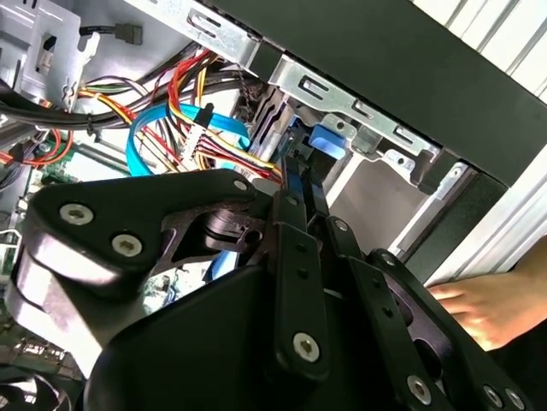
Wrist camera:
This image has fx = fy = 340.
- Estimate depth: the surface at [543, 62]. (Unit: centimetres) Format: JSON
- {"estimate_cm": 30.7}
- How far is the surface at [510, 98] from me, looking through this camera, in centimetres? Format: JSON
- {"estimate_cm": 13.6}
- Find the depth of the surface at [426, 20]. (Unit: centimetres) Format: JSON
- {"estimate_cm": 12.0}
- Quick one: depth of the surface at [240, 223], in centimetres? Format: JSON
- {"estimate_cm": 11.1}
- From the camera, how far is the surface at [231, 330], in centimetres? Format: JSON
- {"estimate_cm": 7.0}
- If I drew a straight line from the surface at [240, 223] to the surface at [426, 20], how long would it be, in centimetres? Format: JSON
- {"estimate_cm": 9.8}
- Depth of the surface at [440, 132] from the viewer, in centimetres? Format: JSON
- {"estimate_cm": 14.0}
